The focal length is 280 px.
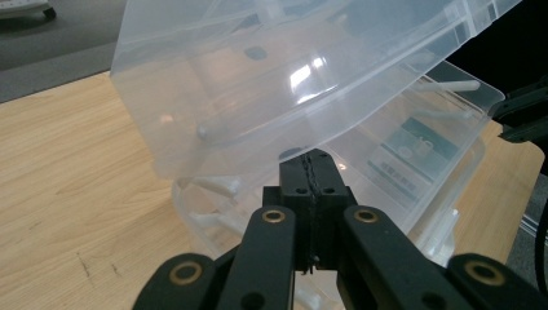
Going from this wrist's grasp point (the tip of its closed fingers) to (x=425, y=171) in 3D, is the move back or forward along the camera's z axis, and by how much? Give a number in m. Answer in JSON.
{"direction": "forward", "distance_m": 0.214}

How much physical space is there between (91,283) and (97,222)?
0.06 metres

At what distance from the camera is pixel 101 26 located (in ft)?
4.94

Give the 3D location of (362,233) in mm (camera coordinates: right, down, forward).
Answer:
(21, 18, 66)

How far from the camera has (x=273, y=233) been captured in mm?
67

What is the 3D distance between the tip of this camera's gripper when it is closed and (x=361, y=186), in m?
0.27

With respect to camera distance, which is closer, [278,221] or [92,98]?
[278,221]

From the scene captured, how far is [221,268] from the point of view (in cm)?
6.5

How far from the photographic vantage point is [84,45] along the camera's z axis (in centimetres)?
137.8

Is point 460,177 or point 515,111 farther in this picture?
point 460,177

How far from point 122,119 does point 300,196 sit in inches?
15.34

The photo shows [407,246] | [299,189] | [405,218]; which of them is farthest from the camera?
[405,218]

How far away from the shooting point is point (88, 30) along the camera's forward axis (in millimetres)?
1463

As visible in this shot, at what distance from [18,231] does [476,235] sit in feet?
1.74

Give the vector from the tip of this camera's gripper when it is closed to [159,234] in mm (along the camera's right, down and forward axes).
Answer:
(-134, 79, 191)

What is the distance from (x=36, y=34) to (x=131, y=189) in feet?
5.18

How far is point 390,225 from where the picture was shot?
68mm

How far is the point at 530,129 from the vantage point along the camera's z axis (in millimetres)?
238

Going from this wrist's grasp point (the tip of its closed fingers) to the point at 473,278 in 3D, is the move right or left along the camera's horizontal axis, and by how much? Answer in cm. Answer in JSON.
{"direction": "right", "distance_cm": 2.9}

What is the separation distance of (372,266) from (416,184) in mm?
306

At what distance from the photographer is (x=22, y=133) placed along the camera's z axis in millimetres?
355

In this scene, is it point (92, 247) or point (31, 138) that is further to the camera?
point (31, 138)

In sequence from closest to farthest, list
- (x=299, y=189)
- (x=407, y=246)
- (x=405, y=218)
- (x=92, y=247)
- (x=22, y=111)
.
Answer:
1. (x=407, y=246)
2. (x=299, y=189)
3. (x=92, y=247)
4. (x=405, y=218)
5. (x=22, y=111)

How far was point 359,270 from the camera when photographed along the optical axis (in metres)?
0.06

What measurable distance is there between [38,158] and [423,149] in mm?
473

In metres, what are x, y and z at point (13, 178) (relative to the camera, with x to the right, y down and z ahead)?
(-0.296, 0.027, 0.316)

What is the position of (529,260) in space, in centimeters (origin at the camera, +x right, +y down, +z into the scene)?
(95.1, 39.2, 104.1)
